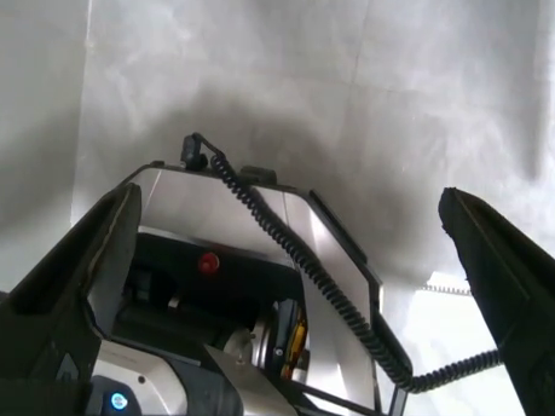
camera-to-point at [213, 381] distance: 39.4 cm.
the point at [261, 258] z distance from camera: 52.4 cm.
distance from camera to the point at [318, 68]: 71.5 cm.
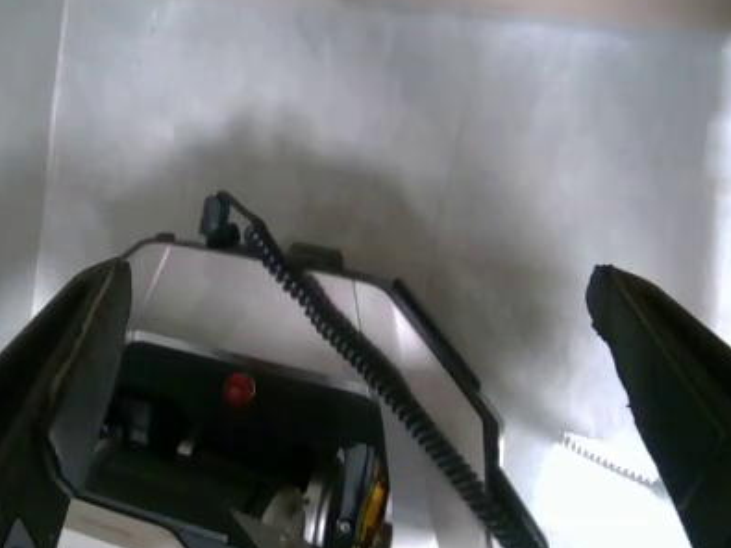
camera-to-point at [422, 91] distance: 72.0 cm.
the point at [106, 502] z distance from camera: 39.4 cm.
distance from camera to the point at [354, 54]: 73.3 cm.
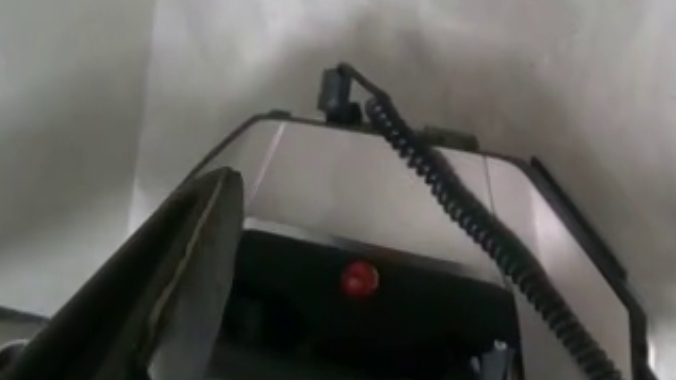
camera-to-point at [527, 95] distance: 75.4 cm.
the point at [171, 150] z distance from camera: 96.5 cm.
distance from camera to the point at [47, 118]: 84.6 cm.
